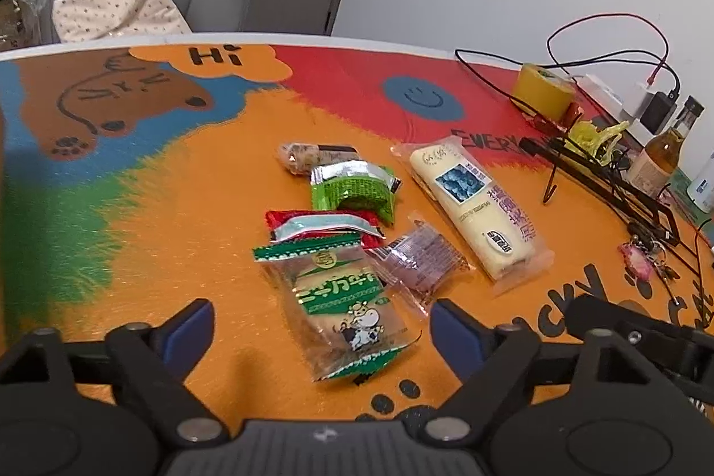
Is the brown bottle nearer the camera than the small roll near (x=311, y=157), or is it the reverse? small roll
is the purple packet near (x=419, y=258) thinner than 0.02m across No.
